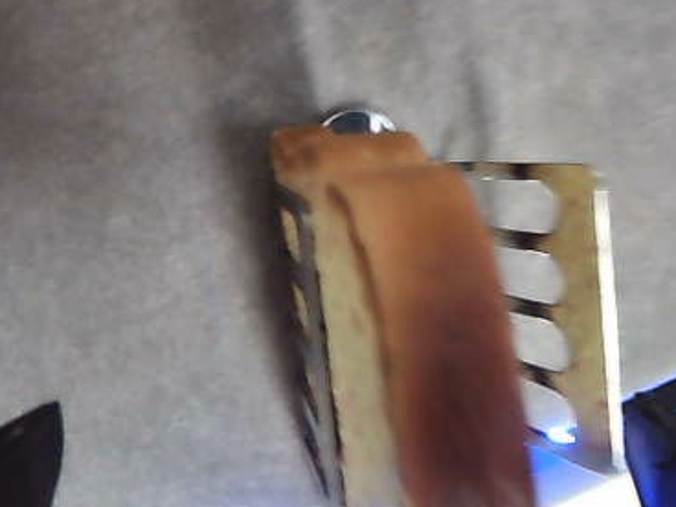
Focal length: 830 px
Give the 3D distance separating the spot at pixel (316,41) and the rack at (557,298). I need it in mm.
99 millimetres
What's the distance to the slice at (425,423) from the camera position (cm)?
10.2 centimetres
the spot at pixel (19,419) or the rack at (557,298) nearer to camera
the spot at pixel (19,419)
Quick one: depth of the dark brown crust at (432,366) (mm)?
103 millimetres
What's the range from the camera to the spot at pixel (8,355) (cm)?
22.0 centimetres
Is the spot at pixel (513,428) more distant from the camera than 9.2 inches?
no
